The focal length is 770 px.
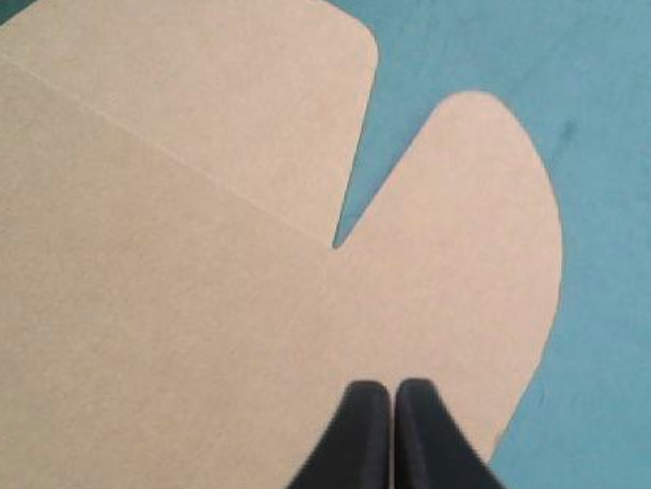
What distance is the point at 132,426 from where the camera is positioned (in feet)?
1.057

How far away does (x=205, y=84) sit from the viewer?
34.8 cm

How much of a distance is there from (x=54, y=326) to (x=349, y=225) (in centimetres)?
12.9

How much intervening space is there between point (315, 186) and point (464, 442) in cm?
24.8

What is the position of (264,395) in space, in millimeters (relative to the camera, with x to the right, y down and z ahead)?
(-25, 62, 324)

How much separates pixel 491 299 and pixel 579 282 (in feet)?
0.131

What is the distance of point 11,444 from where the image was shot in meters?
0.322

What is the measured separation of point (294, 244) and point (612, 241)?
0.140 metres

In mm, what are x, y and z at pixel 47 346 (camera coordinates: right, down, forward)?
(-113, 42, 328)

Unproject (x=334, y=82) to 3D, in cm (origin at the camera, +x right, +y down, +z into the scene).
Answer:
(0.4, -7.3, 34.8)

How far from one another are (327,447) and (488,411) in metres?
0.240

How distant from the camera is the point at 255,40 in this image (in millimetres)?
352

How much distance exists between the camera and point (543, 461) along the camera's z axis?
0.319m

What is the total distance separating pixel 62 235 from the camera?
1.104 feet

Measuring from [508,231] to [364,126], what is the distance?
0.260ft

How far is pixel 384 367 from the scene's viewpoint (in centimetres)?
32.6

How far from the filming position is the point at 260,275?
1.093ft

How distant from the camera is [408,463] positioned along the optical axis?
0.307ft
